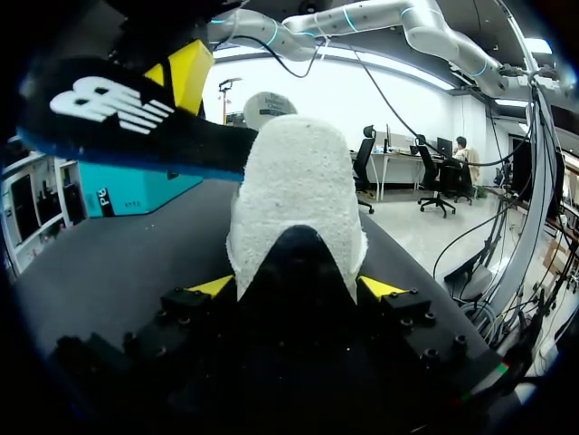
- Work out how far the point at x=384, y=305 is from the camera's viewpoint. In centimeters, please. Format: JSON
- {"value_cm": 7.0}
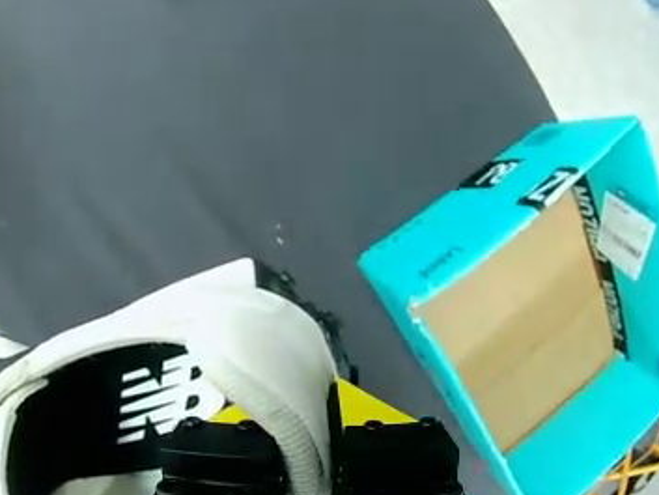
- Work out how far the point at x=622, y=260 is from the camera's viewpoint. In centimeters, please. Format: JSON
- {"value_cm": 39.5}
